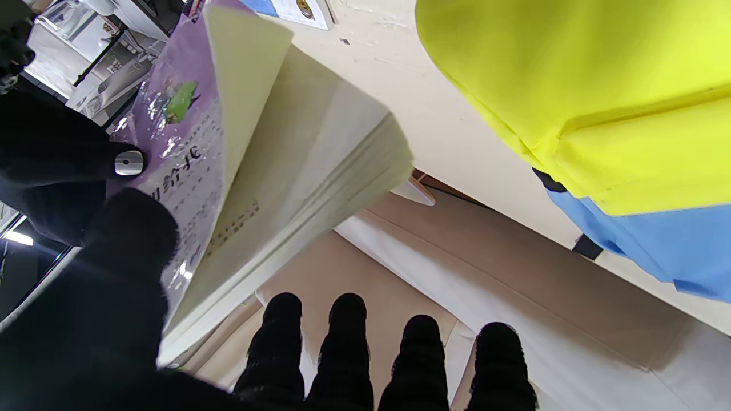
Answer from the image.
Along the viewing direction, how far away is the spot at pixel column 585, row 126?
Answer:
6.7 inches
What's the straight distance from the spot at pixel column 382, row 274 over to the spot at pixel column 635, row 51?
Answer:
19.3 inches
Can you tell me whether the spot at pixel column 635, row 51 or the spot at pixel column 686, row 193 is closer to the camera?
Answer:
The spot at pixel column 635, row 51
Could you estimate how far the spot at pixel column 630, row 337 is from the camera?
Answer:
14.6 inches
